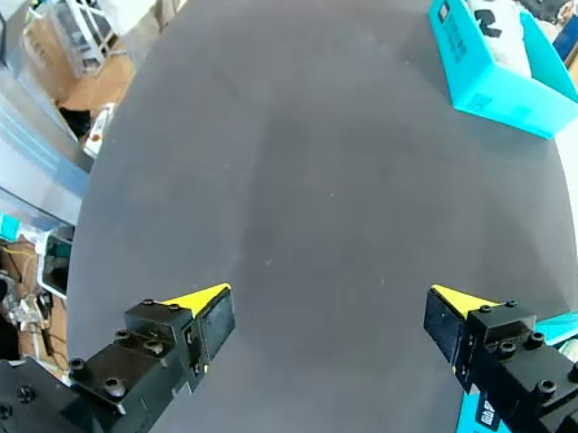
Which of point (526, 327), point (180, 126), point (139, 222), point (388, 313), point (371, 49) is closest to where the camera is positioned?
point (526, 327)

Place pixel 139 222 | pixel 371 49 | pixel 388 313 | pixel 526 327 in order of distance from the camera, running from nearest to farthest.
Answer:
pixel 526 327 < pixel 388 313 < pixel 139 222 < pixel 371 49

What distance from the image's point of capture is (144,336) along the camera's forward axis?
2.90 inches

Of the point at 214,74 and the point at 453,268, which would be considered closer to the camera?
the point at 453,268

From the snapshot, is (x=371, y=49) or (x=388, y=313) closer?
(x=388, y=313)

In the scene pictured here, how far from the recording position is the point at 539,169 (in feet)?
1.250

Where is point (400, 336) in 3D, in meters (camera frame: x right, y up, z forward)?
(0.143, -0.167, 0.322)

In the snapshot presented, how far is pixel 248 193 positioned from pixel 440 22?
57.4 cm

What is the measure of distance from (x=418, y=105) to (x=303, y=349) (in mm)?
438

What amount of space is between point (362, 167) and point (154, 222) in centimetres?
32.0

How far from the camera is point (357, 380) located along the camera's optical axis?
30.9 centimetres

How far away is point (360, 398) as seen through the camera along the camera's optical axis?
0.301 meters

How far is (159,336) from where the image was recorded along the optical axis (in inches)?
2.97

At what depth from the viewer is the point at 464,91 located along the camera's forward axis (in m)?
0.372

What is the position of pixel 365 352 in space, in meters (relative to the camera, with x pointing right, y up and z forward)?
(0.094, -0.182, 0.319)

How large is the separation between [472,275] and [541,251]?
0.186 metres

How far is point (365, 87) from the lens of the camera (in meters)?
0.427

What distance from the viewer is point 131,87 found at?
438 millimetres

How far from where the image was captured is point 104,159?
0.398 meters

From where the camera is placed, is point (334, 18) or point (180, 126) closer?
point (180, 126)

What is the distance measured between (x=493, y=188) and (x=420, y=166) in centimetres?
15.0

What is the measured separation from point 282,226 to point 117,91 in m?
1.660

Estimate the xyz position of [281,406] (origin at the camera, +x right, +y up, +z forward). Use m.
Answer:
(-0.021, -0.255, 0.302)
